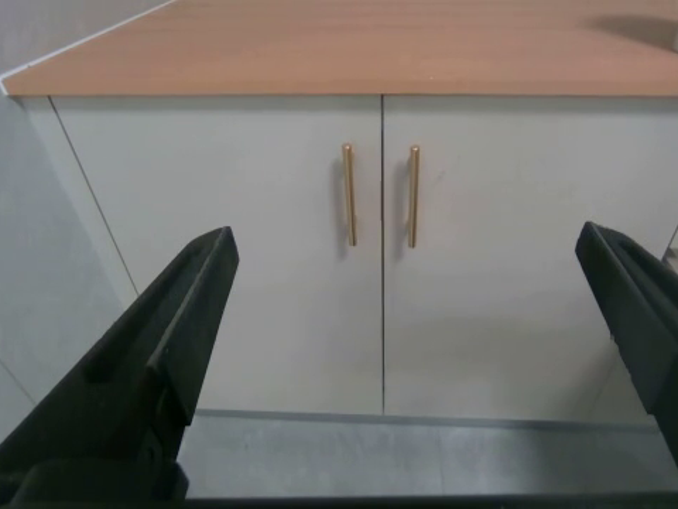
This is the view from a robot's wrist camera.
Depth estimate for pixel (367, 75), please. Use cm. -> Around 51.2 centimetres.
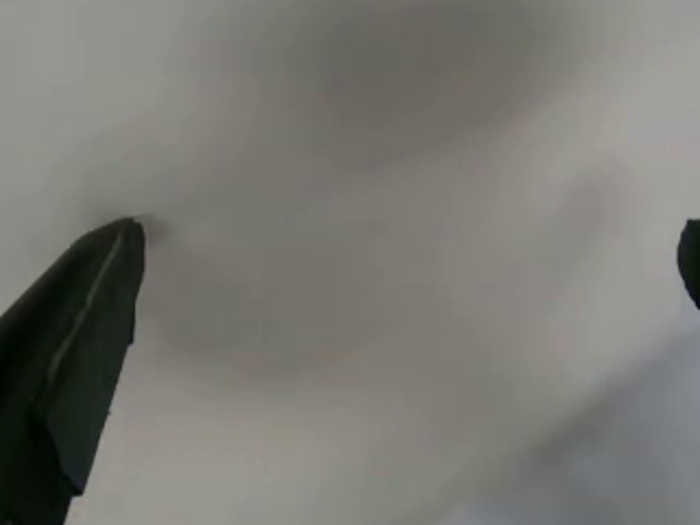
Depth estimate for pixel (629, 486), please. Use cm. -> Around 62.8 centimetres.
